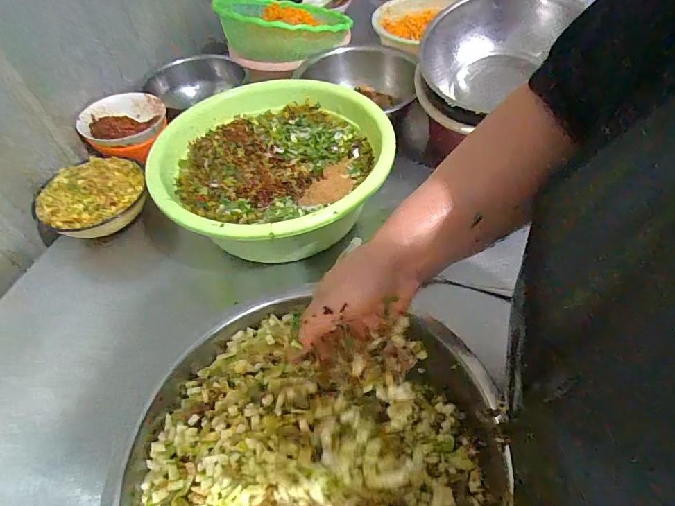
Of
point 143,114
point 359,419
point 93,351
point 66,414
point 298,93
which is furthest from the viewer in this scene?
point 143,114

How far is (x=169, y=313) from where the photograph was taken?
58.6cm

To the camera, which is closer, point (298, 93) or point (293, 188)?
point (293, 188)

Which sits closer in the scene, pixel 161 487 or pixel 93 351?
pixel 161 487

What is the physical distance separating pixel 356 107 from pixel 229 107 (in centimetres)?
23.1

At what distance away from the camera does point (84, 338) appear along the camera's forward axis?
0.57 m

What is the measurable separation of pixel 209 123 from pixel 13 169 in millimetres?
320

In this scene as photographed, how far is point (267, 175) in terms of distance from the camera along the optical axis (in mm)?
660

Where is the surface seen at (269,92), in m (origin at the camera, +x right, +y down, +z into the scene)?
(-0.120, -0.284, 0.712)

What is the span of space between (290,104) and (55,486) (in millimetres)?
631

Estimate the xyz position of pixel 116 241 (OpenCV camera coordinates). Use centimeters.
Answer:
(-36.7, -1.9, 66.8)

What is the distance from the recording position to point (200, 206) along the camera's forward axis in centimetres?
57.4

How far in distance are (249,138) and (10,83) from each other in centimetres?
36.2

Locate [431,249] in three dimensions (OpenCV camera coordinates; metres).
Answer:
(0.070, -0.003, 0.302)

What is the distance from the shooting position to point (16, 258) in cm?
66.5

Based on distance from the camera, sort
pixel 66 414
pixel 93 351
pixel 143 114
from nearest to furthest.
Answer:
pixel 66 414 → pixel 93 351 → pixel 143 114

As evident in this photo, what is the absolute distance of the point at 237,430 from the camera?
345mm

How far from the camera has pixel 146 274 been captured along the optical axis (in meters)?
0.64

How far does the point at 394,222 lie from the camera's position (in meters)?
0.30

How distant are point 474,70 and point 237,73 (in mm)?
539

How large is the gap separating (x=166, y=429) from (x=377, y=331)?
0.772 ft

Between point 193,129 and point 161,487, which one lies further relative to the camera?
point 193,129

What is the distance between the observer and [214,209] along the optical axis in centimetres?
57.2
